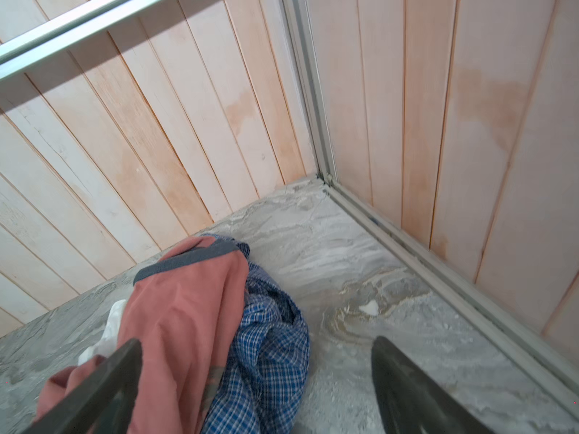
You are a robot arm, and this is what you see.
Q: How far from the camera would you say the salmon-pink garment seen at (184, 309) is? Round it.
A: 8 inches.
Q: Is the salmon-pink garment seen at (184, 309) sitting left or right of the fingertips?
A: Left.
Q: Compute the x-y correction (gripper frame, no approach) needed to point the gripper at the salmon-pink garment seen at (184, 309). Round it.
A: Left 2 inches, then down 3 inches.
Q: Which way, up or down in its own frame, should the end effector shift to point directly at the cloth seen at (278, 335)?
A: Down.
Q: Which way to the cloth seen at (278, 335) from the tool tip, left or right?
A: Right.
